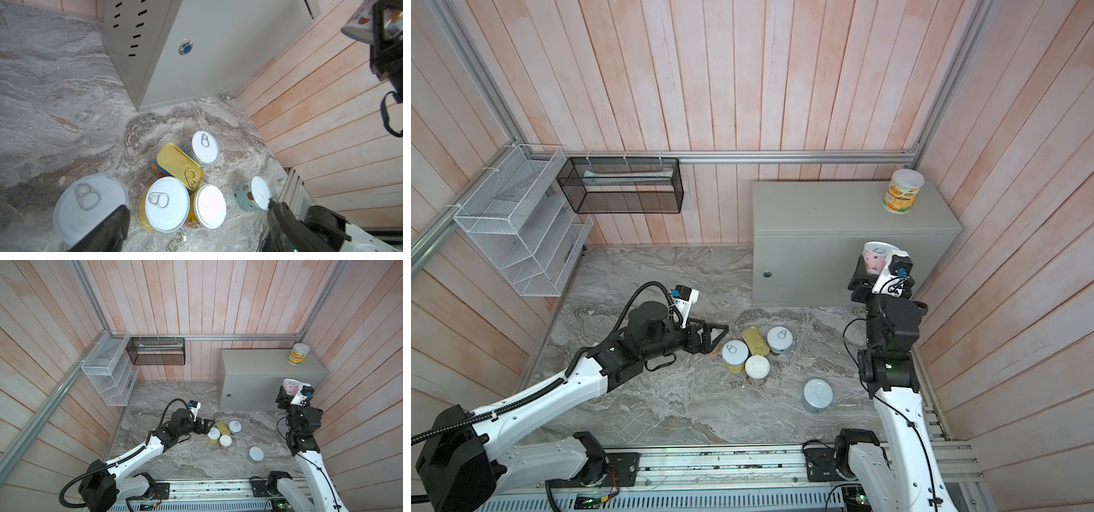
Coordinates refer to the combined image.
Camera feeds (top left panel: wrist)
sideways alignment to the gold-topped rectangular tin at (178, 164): left 3.4cm
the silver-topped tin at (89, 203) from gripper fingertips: 16.0cm
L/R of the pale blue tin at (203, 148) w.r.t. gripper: right
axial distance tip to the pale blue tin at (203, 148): 20.5cm
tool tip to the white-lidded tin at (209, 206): 17.0cm
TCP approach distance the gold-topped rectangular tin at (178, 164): 16.1cm
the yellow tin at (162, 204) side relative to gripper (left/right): left
